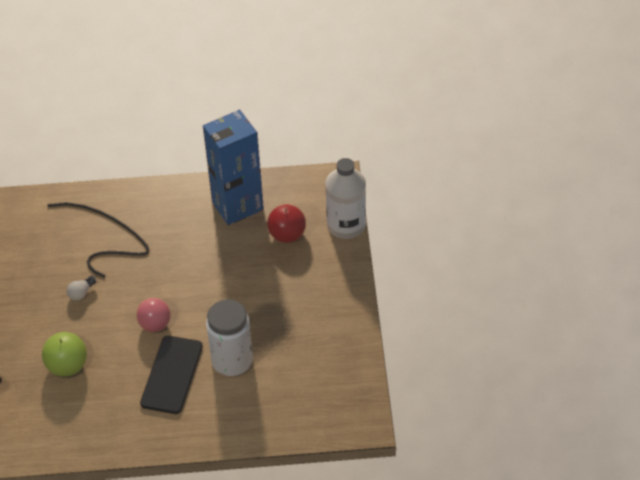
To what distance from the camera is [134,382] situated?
2.363 m

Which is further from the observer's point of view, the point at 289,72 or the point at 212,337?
the point at 289,72

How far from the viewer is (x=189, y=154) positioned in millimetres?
3591

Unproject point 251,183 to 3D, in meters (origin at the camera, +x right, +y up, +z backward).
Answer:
(-0.118, 0.098, -2.517)

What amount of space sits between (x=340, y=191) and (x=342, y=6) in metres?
1.561

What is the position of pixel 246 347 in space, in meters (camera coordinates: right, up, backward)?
(-0.117, -0.171, -2.322)

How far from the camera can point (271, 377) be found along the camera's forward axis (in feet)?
7.753

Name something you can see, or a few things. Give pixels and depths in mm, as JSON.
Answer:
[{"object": "box", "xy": [233, 166], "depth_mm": 2459}, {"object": "ball", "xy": [153, 315], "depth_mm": 2384}]

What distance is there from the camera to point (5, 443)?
229.6 cm

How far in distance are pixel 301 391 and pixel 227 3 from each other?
6.012ft

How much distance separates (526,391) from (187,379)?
3.367 feet

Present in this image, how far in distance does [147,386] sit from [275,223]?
0.365m

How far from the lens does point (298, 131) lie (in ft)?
11.917

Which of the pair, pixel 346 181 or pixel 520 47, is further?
pixel 520 47

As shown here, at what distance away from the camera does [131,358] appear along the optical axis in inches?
94.20

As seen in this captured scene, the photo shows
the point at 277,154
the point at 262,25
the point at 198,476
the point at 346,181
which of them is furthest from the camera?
the point at 262,25

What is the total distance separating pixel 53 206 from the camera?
2.601m

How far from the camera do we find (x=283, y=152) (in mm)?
3589
